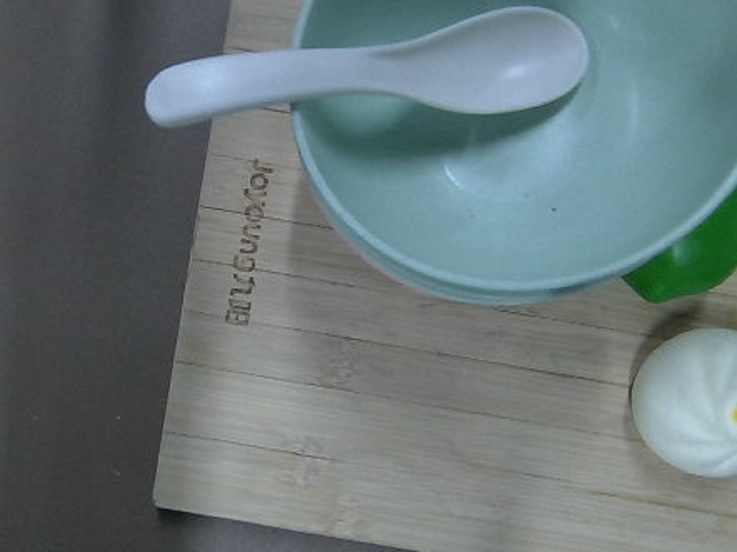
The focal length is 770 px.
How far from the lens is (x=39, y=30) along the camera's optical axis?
335mm

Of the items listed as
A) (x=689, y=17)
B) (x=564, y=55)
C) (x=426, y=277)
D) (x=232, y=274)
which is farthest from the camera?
(x=232, y=274)

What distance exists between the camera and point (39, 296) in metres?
0.33

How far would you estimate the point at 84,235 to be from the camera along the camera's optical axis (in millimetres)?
335

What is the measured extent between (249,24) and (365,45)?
0.09 m

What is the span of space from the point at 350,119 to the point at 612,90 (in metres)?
0.09

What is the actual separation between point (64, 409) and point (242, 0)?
195 mm

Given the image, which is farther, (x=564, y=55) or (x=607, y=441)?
(x=607, y=441)

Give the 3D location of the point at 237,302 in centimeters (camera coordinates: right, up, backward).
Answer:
(-5.7, -1.2, -33.3)

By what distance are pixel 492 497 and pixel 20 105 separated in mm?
271

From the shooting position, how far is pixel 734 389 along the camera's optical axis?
1.023 ft

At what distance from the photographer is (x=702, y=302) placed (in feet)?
1.14

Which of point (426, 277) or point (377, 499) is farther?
point (377, 499)

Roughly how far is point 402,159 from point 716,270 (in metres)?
0.13

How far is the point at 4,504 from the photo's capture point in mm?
333

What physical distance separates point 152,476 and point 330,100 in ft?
0.61

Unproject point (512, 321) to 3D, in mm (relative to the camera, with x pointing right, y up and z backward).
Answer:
(63, -20, -342)

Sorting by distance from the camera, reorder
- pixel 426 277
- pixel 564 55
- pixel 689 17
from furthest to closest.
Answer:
pixel 564 55
pixel 689 17
pixel 426 277

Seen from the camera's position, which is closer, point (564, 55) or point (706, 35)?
point (706, 35)

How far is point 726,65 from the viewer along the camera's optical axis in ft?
0.80

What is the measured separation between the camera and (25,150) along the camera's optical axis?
1.096ft

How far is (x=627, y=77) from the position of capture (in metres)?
0.28

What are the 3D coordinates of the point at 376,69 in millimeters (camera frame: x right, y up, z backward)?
(2, 66, -251)
